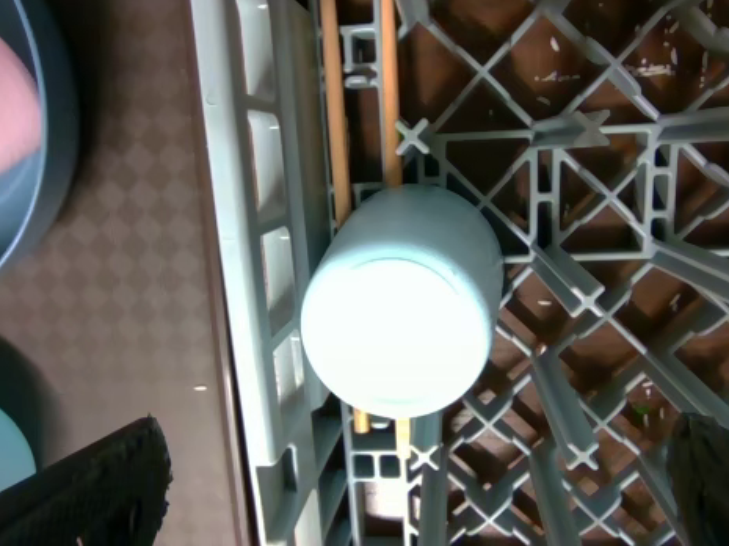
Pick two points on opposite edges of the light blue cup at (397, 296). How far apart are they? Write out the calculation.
Real span ≈ 5.5 cm
Edges: (321, 259), (491, 343)
Apparent span = sqrt((491 - 321)^2 + (343 - 259)^2) = 190 px
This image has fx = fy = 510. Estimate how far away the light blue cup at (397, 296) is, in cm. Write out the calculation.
Depth = focal length * real span / apparent span = 510 * 5.5 / 190 = 14.8 cm
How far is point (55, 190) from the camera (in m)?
0.231
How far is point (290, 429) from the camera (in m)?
0.188
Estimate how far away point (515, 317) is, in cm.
25.2
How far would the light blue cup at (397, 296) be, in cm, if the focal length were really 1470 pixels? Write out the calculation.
Depth = focal length * real span / apparent span = 1470 * 5.5 / 190 = 42.6 cm
